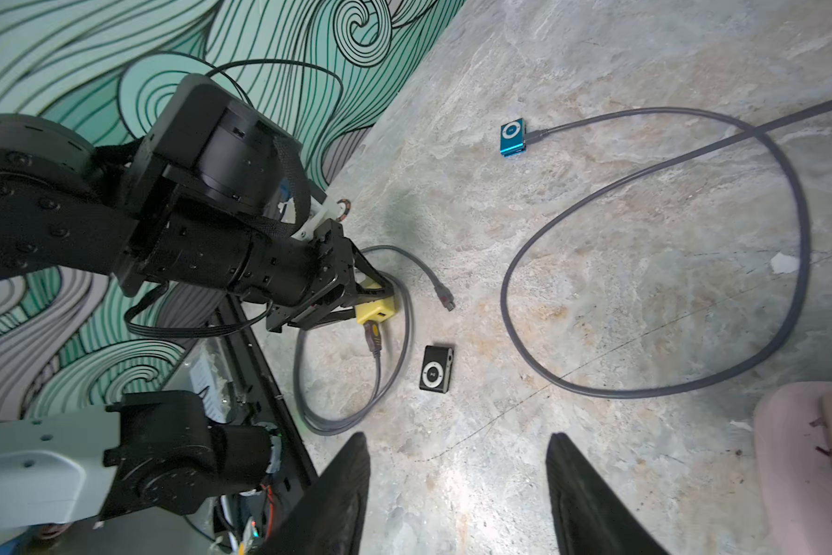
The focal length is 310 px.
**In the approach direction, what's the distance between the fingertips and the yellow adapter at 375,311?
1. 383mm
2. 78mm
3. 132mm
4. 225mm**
4

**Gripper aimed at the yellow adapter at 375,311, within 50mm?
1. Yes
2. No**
2

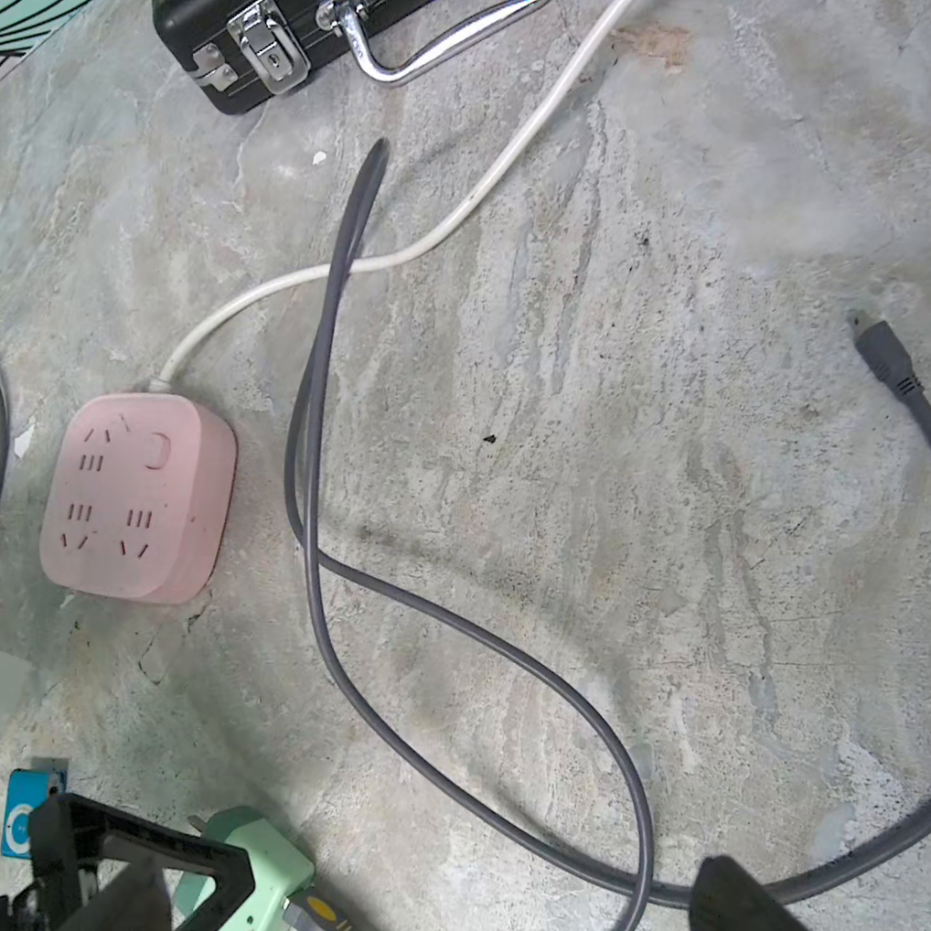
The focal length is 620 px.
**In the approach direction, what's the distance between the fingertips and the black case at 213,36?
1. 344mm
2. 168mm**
1

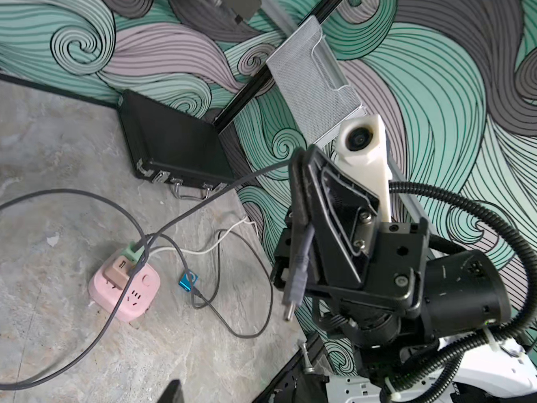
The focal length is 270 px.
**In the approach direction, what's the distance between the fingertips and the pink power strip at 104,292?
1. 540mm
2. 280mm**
2

